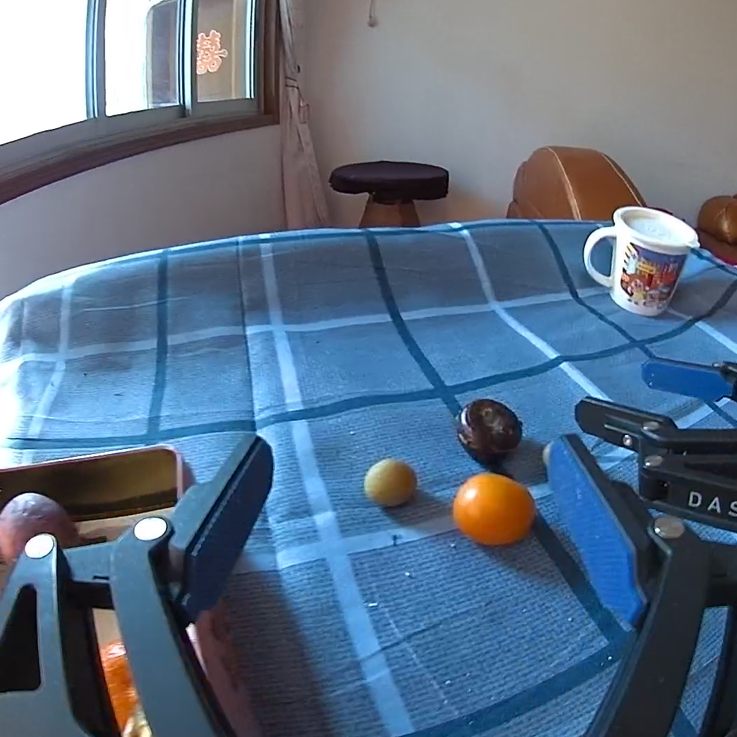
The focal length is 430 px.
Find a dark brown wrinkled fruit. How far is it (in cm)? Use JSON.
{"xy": [488, 428], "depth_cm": 24.3}
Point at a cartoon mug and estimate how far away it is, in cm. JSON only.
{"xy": [656, 241], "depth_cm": 37.1}
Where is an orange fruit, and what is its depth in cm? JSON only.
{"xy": [492, 510], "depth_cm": 18.5}
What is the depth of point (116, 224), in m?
1.150
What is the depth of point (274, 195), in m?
2.245
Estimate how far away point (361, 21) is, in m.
2.025
